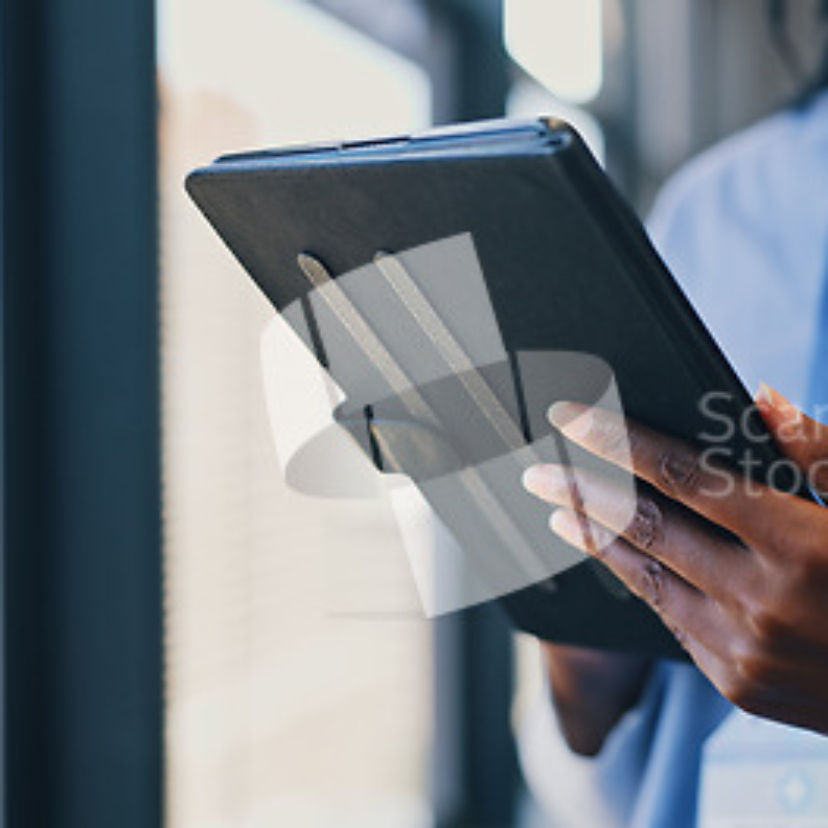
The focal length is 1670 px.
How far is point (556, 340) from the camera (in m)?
0.593
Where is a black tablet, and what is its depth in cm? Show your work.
Position in the image: (484, 327)
Edges: (308, 152), (679, 653)
Span in pixels = sqrt((679 - 308)^2 + (653 - 152)^2) = 623 px
True span: about 22.0 cm
Depth = focal length * true span / span in pixels = 1670 * 22.0 / 623 = 59.0 cm
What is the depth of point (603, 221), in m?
0.532
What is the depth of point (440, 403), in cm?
63.5
